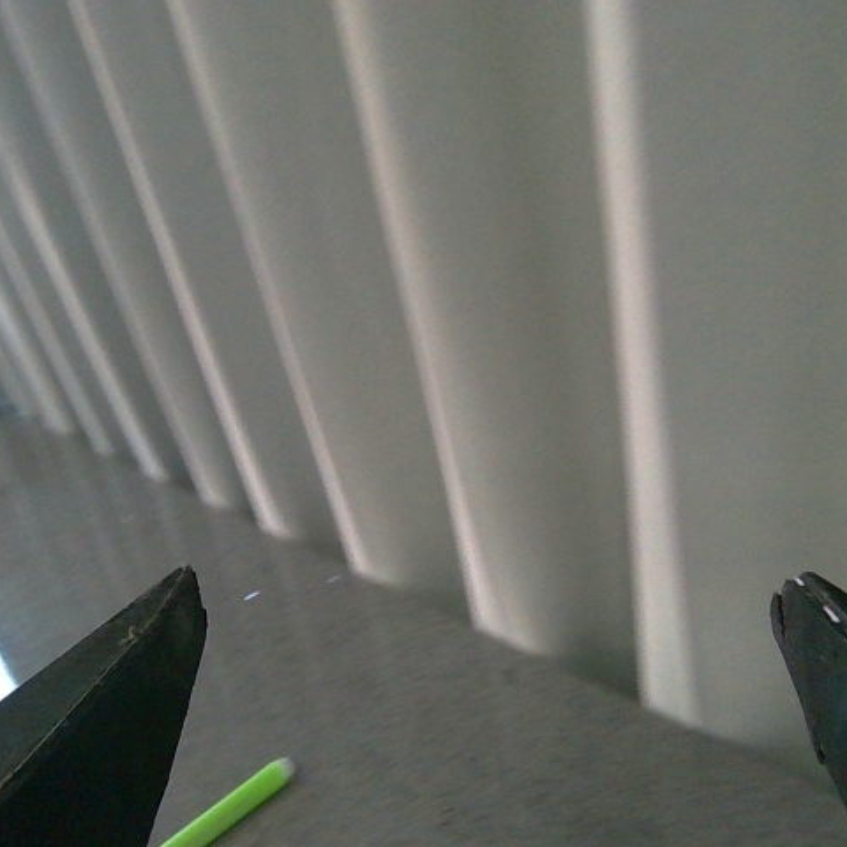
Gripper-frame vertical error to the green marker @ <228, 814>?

Down 34 cm.

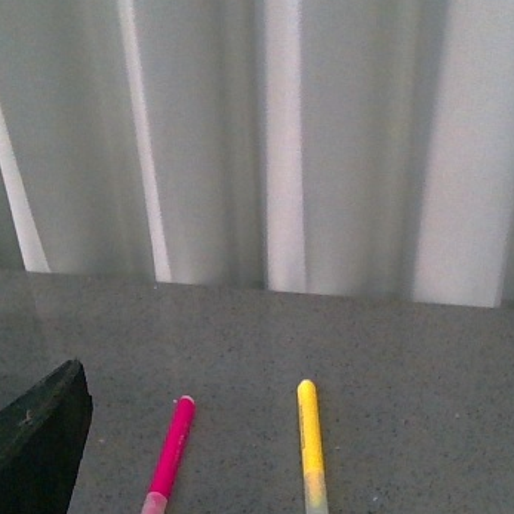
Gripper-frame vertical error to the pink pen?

Down 29 cm.

